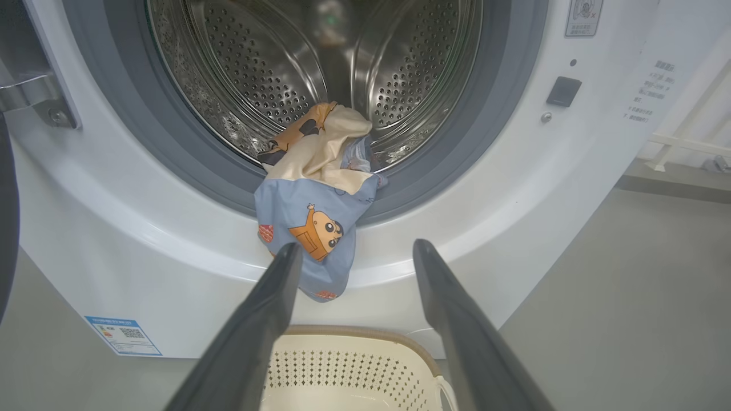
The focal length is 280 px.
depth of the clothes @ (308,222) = 24.3cm
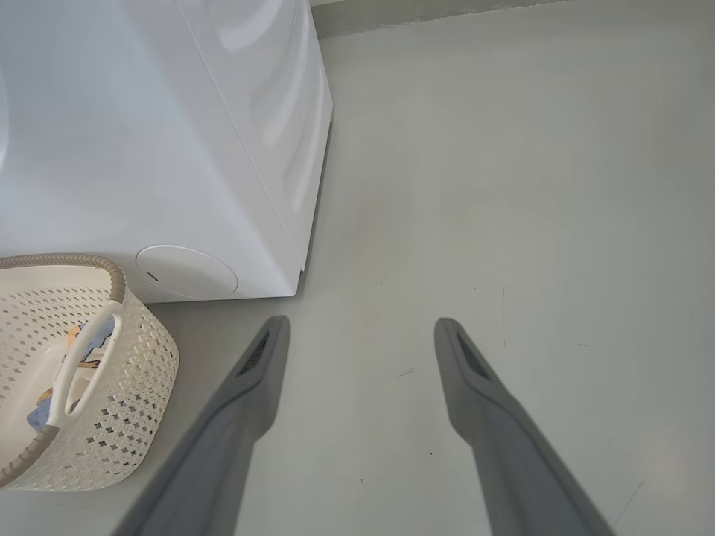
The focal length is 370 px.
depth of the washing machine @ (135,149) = 25.1cm
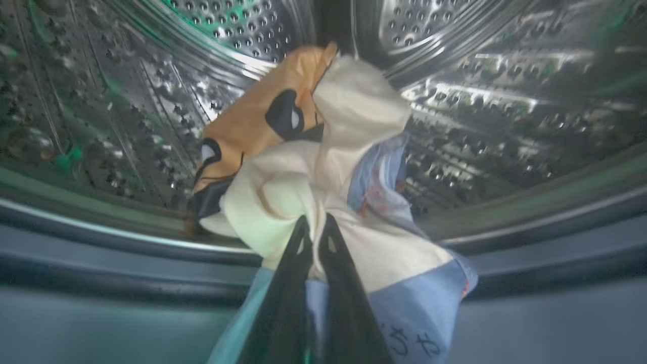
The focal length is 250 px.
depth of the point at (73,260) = 9.3cm
